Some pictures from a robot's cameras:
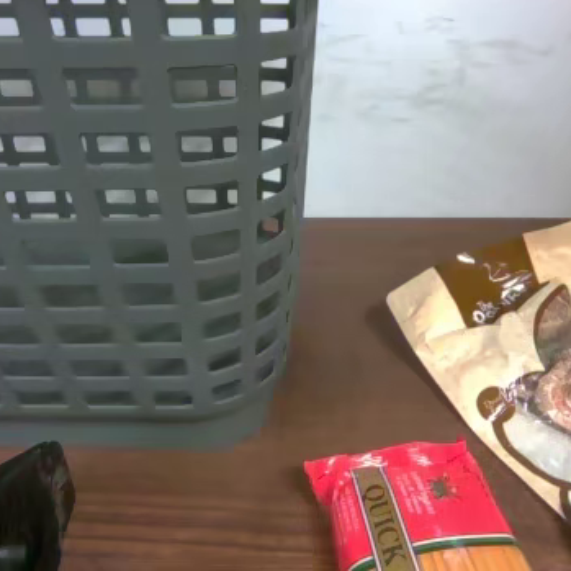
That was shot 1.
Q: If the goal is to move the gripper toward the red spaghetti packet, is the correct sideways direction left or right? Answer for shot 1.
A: right
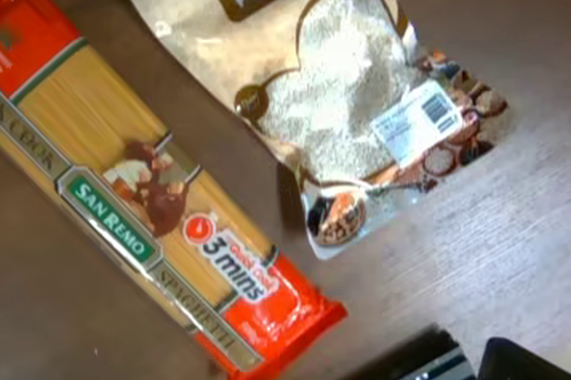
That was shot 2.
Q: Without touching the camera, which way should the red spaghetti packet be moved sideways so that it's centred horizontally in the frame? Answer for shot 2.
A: right
